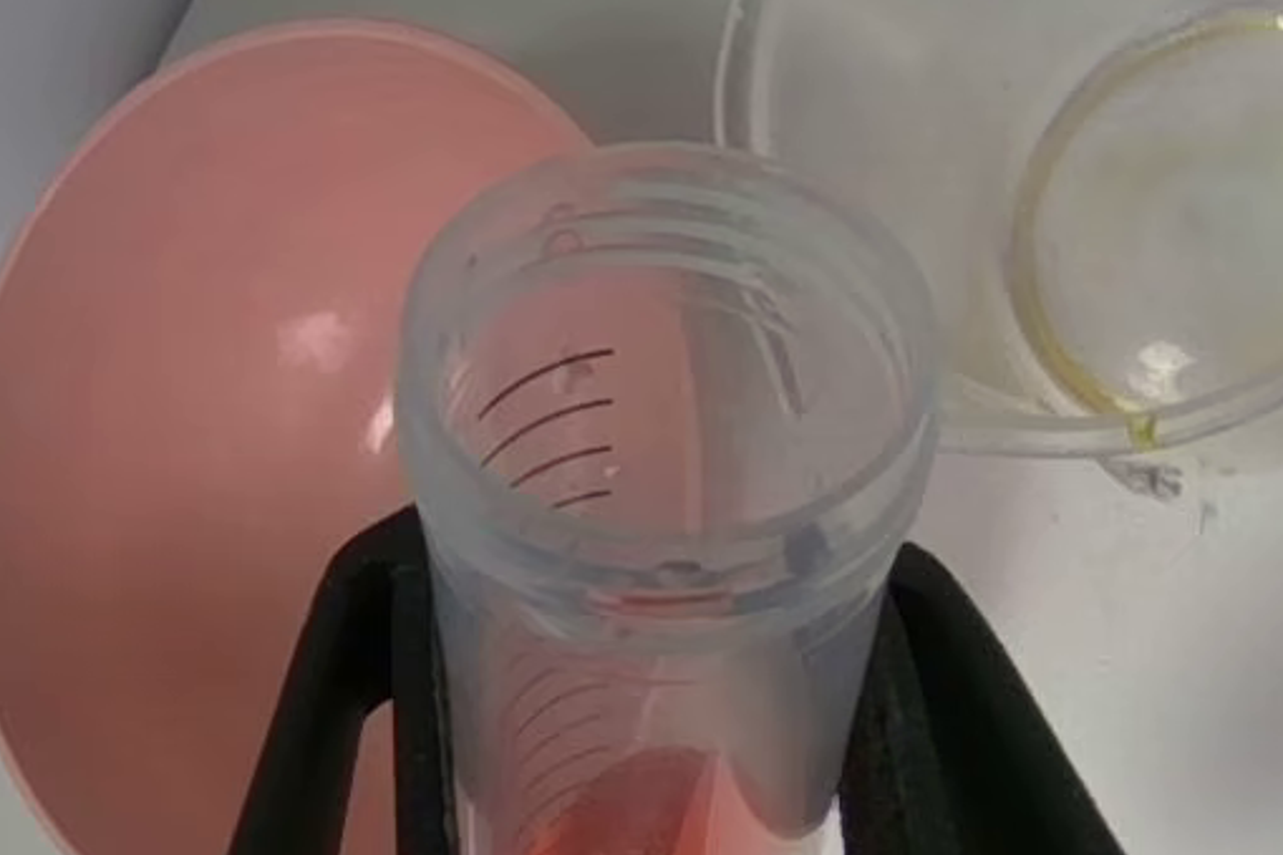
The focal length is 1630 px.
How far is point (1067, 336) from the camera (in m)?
0.265
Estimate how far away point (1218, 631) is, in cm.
25.7
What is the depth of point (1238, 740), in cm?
25.6
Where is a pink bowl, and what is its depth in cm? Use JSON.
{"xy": [177, 392], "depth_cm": 31.6}
